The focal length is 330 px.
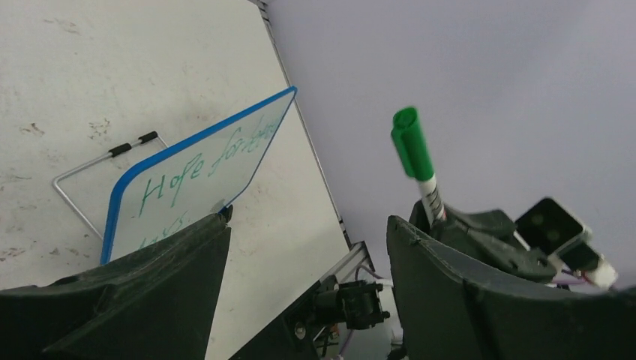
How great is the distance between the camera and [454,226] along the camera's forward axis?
188 millimetres

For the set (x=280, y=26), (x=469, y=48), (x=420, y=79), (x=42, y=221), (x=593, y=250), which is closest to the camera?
(x=593, y=250)

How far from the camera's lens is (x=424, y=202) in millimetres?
179

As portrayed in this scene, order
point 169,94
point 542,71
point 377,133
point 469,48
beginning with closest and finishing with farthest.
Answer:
point 169,94 → point 542,71 → point 469,48 → point 377,133

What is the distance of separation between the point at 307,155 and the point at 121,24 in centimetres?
46.7

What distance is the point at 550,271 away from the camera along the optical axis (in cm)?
23.4

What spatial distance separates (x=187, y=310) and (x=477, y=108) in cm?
76.5

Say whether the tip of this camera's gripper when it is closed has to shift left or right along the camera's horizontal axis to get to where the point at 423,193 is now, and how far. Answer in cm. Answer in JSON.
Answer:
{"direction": "right", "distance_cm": 6.2}

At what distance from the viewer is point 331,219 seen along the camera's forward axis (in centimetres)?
82.3

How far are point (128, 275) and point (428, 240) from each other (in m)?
0.089

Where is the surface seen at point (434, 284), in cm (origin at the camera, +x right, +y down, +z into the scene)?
(3.2, 2.7, 8.7)

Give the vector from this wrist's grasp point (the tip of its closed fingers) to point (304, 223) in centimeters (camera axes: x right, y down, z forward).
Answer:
(-2.0, 7.0, 57.0)

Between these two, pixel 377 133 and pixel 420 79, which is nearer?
pixel 420 79

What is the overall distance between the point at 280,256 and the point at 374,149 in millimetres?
388

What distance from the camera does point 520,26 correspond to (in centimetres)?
66.1

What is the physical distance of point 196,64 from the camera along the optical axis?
1.939 feet

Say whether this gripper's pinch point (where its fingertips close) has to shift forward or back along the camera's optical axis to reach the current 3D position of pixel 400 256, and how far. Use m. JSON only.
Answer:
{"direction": "back", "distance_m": 0.026}

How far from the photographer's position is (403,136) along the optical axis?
0.457 feet

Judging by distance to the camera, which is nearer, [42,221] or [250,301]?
[42,221]

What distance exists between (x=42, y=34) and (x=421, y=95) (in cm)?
69.6

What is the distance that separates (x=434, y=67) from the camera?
748mm

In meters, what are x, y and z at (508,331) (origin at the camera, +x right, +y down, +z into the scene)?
(0.032, 0.025, 0.054)

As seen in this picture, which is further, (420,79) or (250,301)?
(420,79)

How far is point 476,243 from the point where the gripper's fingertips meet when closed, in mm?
120

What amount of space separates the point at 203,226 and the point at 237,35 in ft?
2.368

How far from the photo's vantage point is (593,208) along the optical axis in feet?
2.145

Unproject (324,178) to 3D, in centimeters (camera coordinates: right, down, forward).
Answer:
(2.1, -1.4, 86.2)
